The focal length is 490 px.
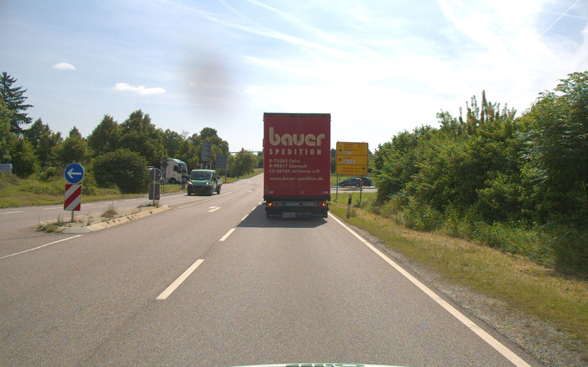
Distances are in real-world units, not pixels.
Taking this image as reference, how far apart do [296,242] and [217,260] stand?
330 centimetres

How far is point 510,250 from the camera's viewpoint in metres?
11.6

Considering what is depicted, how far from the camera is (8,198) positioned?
2827 cm

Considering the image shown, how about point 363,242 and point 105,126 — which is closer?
point 363,242

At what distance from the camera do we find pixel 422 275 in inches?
320

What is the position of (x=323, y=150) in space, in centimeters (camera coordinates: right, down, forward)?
(93, -107, 1852)

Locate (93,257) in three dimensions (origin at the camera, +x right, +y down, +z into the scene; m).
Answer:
(-3.92, 1.40, 9.45)

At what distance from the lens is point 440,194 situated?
61.9 feet

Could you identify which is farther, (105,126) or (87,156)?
(105,126)

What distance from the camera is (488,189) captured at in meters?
14.0

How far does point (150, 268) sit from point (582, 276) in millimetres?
7551

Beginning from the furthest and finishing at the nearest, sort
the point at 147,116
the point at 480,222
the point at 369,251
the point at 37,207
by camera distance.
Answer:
1. the point at 147,116
2. the point at 37,207
3. the point at 480,222
4. the point at 369,251

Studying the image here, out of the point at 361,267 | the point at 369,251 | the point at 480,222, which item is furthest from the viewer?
the point at 480,222

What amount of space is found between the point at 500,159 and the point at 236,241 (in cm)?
851

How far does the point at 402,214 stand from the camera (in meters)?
22.8

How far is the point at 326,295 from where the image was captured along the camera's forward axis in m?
6.67

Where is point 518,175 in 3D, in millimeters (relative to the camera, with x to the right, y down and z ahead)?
(6088, -144, 13680)

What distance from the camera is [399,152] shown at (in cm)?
3360

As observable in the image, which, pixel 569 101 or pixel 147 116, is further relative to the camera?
pixel 147 116

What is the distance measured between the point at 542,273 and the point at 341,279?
3.77m

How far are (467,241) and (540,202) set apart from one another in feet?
7.75

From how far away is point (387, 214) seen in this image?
990 inches

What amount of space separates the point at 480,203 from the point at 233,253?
9.22 metres
